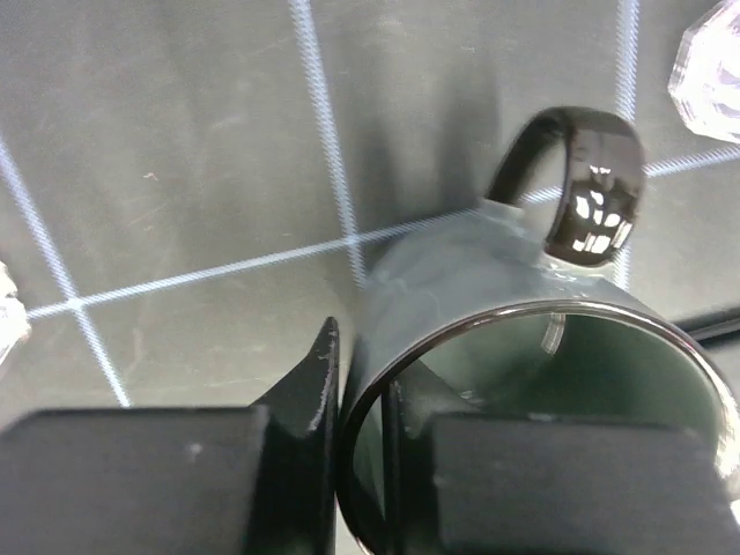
Q1. checking depth order, the spot at pixel <342, 78> or the spot at pixel <313, 416> nearer the camera?
A1. The spot at pixel <313, 416> is in front.

Q2. Looking at this photo, what's the depth of the spot at pixel <372, 243>?
A2. 17 cm from the camera.

Q3. Which is nearer to us in this shot, the spot at pixel <426, 281> or the spot at pixel <195, 65>?
A3. That's the spot at pixel <426, 281>.

Q4. Is the spot at pixel <30, 251> further away from the camera than the spot at pixel <438, 406>?
A4. yes

Q5. What is the true 3D distance from the spot at pixel <372, 243> to the spot at pixel <438, 406>?
A5. I get 10 cm.

